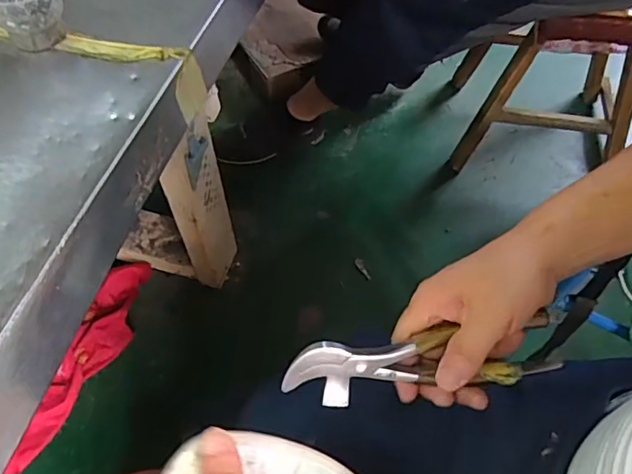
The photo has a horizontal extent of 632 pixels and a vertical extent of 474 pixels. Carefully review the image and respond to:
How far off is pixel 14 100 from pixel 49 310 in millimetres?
190

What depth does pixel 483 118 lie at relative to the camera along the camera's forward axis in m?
1.163

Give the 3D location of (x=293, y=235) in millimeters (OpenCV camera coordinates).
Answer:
(-48, -4, 1166)

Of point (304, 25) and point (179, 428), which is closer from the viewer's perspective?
point (179, 428)

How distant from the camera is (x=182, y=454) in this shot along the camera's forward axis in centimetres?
33.9

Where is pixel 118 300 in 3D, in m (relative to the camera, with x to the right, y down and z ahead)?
(-0.375, 0.121, 1.041)

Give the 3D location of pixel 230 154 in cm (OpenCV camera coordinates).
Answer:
(-19.7, -19.1, 127.1)

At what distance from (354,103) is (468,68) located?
44.1 cm

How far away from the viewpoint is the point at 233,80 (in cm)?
143.7

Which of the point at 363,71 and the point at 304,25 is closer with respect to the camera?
the point at 363,71

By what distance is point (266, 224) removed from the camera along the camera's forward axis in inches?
45.87

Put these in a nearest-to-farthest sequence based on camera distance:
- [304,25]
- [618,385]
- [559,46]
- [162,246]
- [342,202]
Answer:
1. [618,385]
2. [559,46]
3. [162,246]
4. [342,202]
5. [304,25]

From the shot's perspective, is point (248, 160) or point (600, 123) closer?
point (600, 123)

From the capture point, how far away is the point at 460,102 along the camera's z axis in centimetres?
135.8

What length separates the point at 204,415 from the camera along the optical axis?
1.081 meters

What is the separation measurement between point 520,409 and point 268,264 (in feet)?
2.444

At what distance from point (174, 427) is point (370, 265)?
19.71 inches

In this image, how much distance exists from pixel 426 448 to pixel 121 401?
0.771 metres

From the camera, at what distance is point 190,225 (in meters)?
0.894

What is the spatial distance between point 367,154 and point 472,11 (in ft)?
1.528

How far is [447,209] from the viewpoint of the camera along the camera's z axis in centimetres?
122.6

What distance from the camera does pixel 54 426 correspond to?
966mm

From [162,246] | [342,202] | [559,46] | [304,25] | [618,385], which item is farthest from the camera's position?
[304,25]
